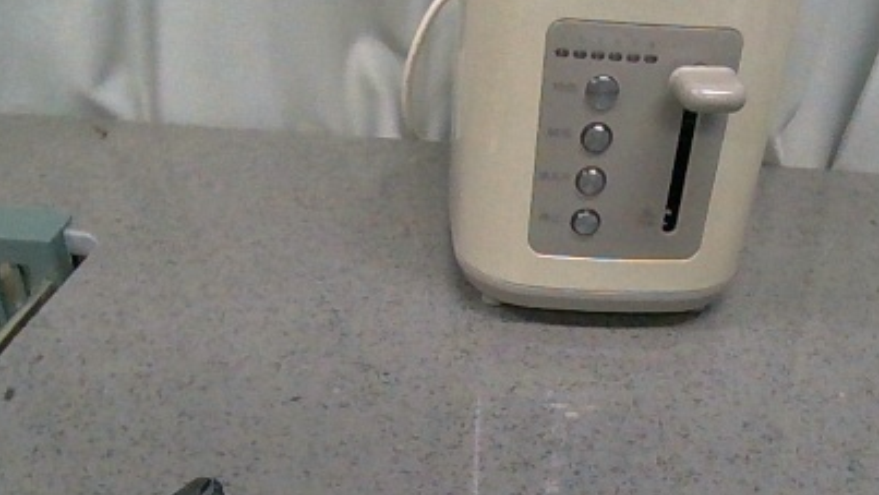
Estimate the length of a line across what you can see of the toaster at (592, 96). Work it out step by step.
Real span: about 15.1 cm
Endpoints: (455, 90), (773, 105)
Apparent span = sqrt((773 - 455)^2 + (105 - 90)^2) = 318 px
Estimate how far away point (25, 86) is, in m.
0.672
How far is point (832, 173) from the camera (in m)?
0.688
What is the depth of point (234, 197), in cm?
58.4
